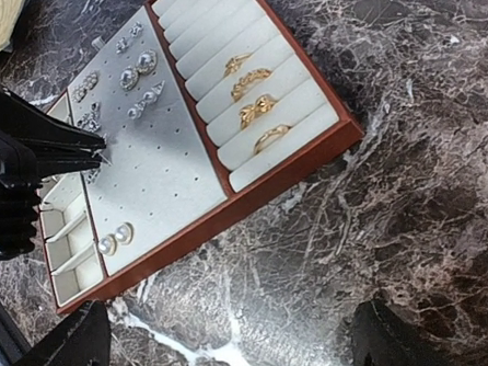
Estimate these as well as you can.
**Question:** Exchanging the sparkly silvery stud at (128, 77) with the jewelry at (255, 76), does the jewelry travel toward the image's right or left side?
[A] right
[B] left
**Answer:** [B] left

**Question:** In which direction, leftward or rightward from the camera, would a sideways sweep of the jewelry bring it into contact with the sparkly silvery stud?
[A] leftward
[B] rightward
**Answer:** [A] leftward

